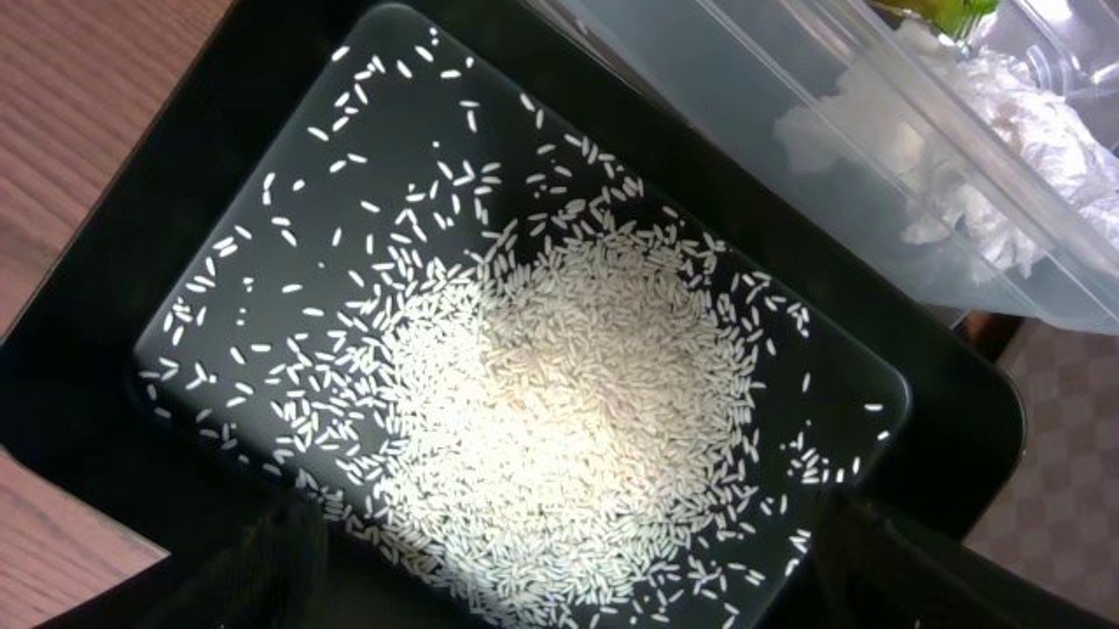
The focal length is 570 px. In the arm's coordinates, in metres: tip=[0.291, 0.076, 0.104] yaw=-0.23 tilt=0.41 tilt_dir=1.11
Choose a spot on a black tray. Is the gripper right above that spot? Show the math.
Black tray: pixel (79, 435)
Where the gripper would land: (532, 392)
Gap right in the image ≈ -0.140 m
Gap up in the image ≈ -0.009 m
Image right, in the arm's axes = (cos(yaw), sin(yaw)) = (cos(-0.23), sin(-0.23)) = (0.974, -0.228)
Image up, in the arm's axes = (-sin(yaw), cos(yaw)) = (0.228, 0.974)
Move = gap right * image right + gap up * image up = -0.140 * (0.974, -0.228) + (-0.009) * (0.228, 0.974) = (-0.138, 0.023) m
Target = tip + move = (0.291, 0.076) + (-0.138, 0.023) = (0.153, 0.099) m
Distance to move = sqrt((-0.138)^2 + 0.023^2) = 0.140 m
Lined up (within 0.02 m)? 0.140 >= 0.02, so no
